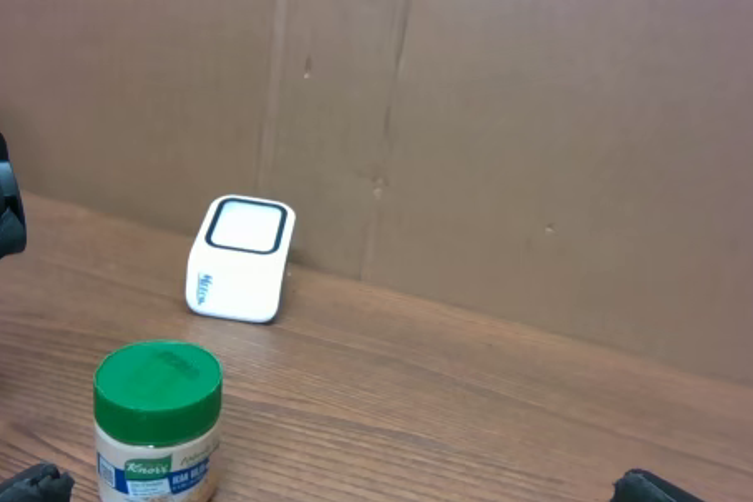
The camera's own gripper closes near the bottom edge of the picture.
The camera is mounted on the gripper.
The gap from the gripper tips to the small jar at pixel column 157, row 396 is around 19.8 cm.
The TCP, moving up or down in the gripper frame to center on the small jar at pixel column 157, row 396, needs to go 8.4 cm down.
